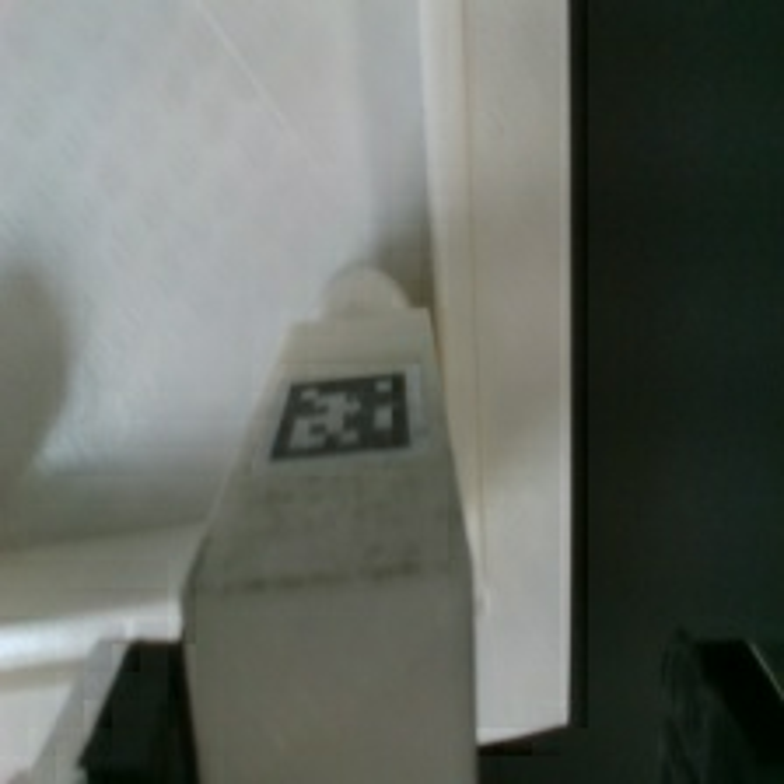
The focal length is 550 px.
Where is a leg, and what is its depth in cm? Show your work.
Position in the image: (341, 526)
Opposite edges: (208, 526), (463, 526)
Size in pixels = 463 - 208 = 255 px
Physical size ≈ 2.7 cm
Distance from the camera = focal length × physical size / size in pixels = 550 × 2.7 / 255 = 5.8 cm
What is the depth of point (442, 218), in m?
0.11
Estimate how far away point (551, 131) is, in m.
0.11
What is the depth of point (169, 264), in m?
0.14
